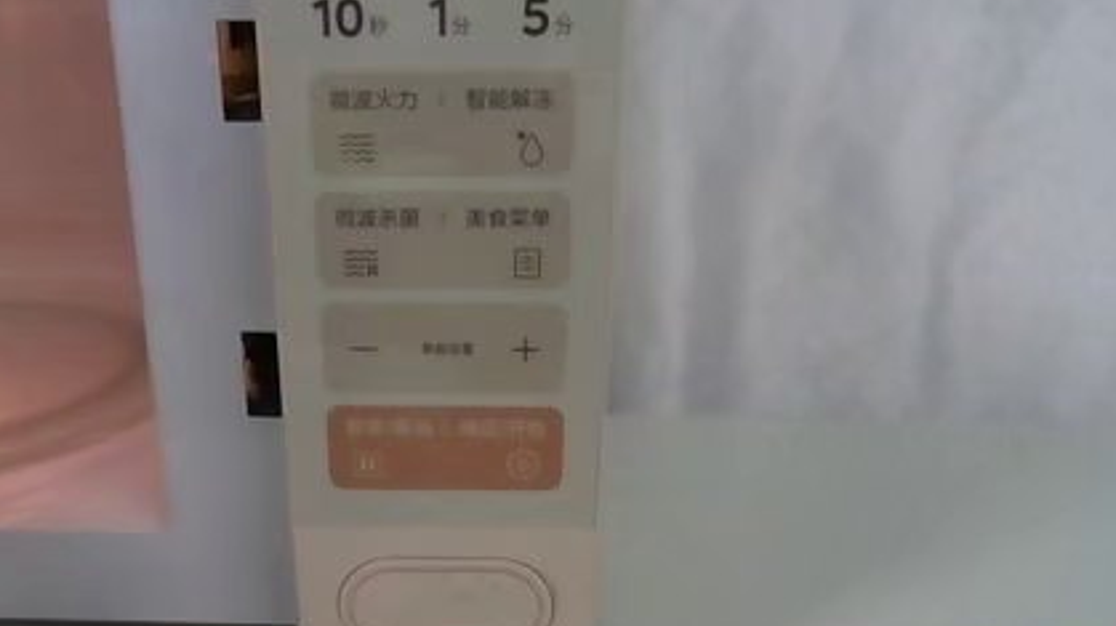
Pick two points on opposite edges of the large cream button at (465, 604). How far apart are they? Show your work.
Physical size ≈ 5.7 cm
Edge pixels: (339, 604), (552, 604)
Apparent size = 552 − 339 = 213 px
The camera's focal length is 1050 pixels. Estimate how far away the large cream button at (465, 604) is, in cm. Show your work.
Depth = focal length × physical size ÷ apparent size = 1050 × 5.7 ÷ 213 = 28.1 cm
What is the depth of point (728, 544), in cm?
39.0
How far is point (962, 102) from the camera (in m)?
0.513
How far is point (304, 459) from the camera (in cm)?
26.5
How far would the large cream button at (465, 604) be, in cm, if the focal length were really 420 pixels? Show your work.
Depth = focal length × physical size ÷ apparent size = 420 × 5.7 ÷ 213 = 11.2 cm
